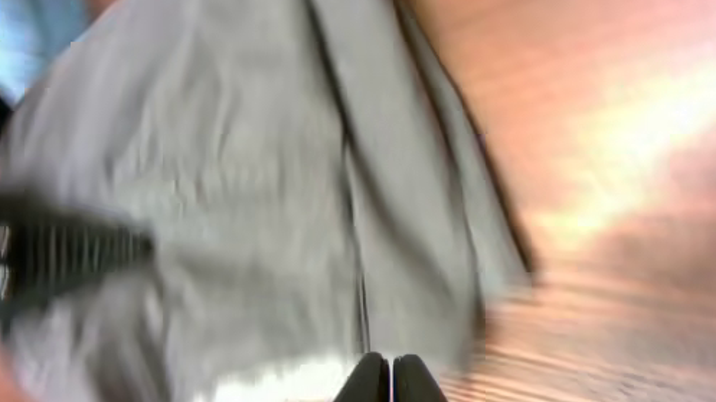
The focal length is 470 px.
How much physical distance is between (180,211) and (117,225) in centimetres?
4.3

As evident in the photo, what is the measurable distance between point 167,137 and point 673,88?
10.94 inches

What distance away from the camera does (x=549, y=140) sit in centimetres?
20.5

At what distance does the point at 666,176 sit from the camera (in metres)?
0.178

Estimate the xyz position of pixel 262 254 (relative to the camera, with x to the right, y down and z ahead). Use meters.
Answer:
(-0.054, 0.031, 0.272)

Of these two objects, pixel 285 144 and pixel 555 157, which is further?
pixel 285 144

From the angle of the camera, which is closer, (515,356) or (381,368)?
(381,368)

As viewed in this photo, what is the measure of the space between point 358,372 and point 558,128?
0.533 ft

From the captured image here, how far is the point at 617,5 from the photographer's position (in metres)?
0.185

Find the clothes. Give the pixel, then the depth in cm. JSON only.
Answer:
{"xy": [221, 209], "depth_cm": 28.9}

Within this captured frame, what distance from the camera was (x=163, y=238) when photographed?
1.021 ft

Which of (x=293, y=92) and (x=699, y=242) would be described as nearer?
(x=699, y=242)

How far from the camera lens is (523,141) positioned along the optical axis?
0.696 ft

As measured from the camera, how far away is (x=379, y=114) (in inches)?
8.94

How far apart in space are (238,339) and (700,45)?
271mm

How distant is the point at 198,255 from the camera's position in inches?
11.76

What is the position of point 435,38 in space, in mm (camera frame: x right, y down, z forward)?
(40, -83, 237)

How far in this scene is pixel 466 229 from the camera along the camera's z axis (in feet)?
0.693
